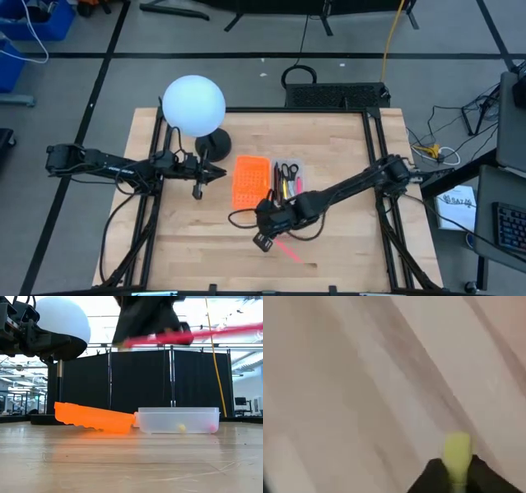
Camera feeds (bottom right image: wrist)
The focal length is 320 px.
Between the point at x=445, y=345 and the yellow eraser at x=457, y=449, the distance is 123 millimetres.
The distance from the camera to the yellow eraser at x=457, y=449 is 100 millimetres.
The segment joining the point at x=484, y=382 and the point at x=347, y=478 has a length of 122 millimetres.
The photo places the point at x=359, y=317 at a depth of 246 millimetres.
The point at x=378, y=334 appears at a camera distance of 238 millimetres.
Going straight from the point at x=371, y=415 to the point at x=378, y=334 covers 59 millimetres.
